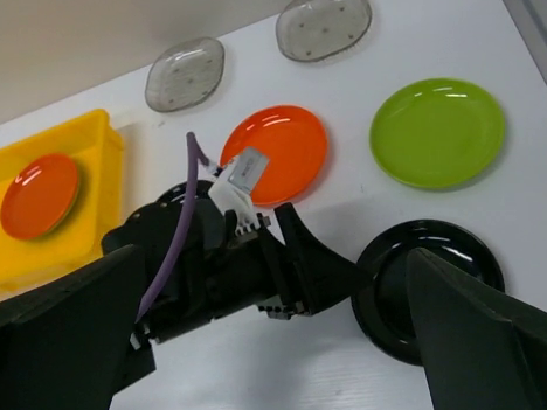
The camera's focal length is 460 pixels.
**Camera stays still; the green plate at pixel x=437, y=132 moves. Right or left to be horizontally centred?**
left

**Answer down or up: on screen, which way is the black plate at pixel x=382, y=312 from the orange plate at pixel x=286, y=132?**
down

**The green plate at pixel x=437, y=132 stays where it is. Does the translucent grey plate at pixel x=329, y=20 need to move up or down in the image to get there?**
down

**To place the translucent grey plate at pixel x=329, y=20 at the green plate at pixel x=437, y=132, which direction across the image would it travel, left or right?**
right

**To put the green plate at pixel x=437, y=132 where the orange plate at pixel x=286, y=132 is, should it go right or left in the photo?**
left

